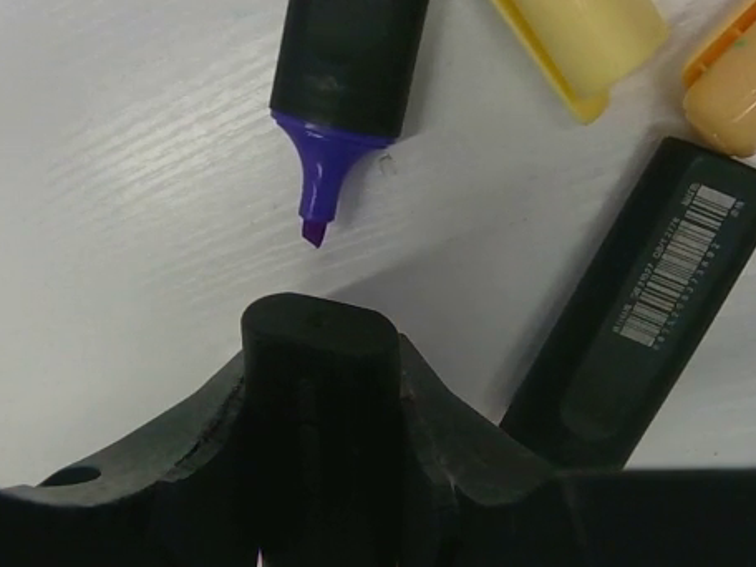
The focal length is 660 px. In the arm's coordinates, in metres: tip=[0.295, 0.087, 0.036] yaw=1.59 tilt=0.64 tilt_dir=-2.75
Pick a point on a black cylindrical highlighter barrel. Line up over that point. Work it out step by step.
Black cylindrical highlighter barrel: pixel (322, 377)
Going straight down, the gripper lands at: (343, 332)
Offset right in the picture ≈ 0.012 m (as if seen from straight overhead; perspective puts the point's pixel left of the landing spot)
Offset up in the picture ≈ 0.016 m (as if seen from straight overhead; perspective puts the point's pixel below the landing spot)
Picture right, in the arm's axes = (cos(yaw), sin(yaw)) = (cos(1.59), sin(1.59)) = (-0.019, 1.000)
Picture up, in the arm's axes = (-sin(yaw), cos(yaw)) = (-1.000, -0.019)
Move = offset right × picture right + offset up × picture up = 0.012 × (-0.019, 1.000) + 0.016 × (-1.000, -0.019) = (-0.016, 0.012) m
Target = tip + move = (0.295, 0.087) + (-0.016, 0.012) = (0.279, 0.099) m
Length of the move = √((-0.016)² + 0.012²) = 0.02000 m
Lined up before the move (within 0.02 m)? 0.02000 ≥ 0.02, so no
